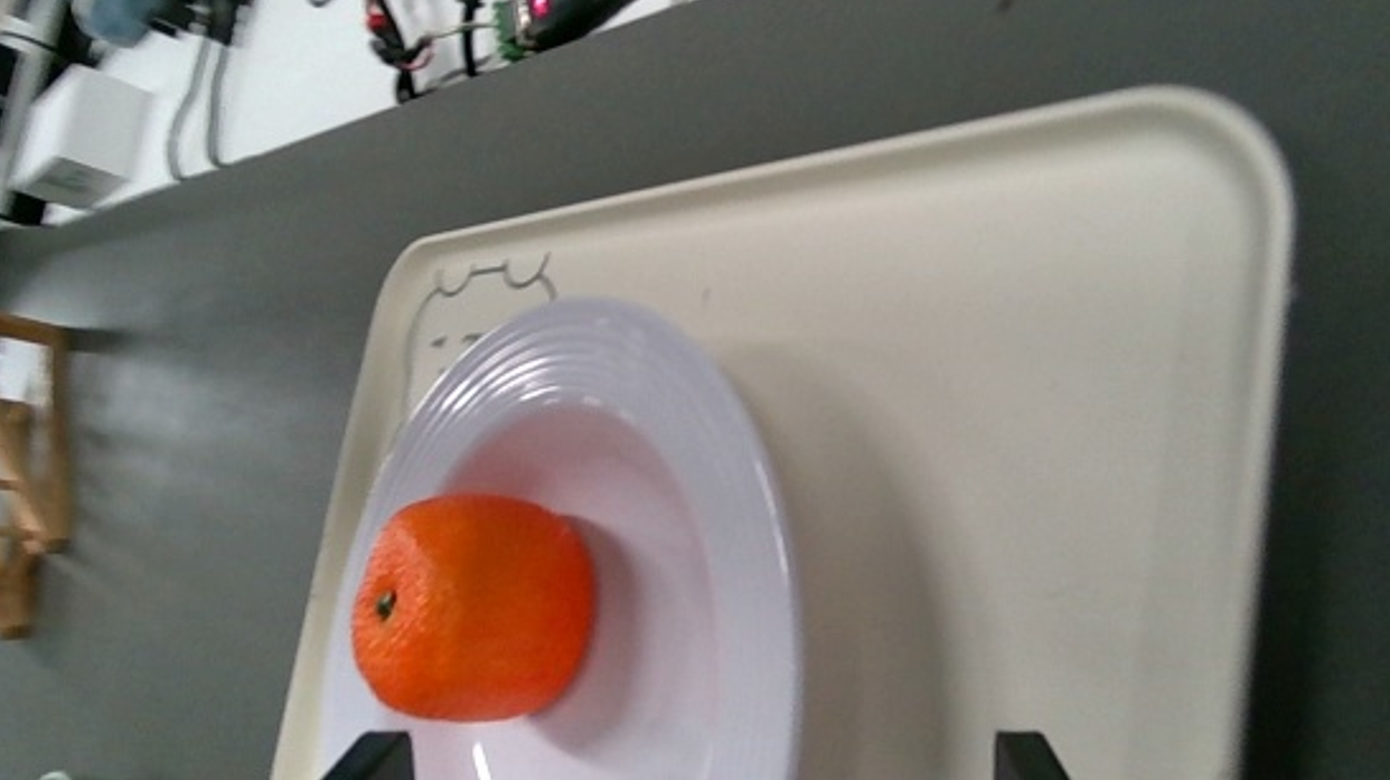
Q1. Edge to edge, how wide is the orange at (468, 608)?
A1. 7.1 cm.

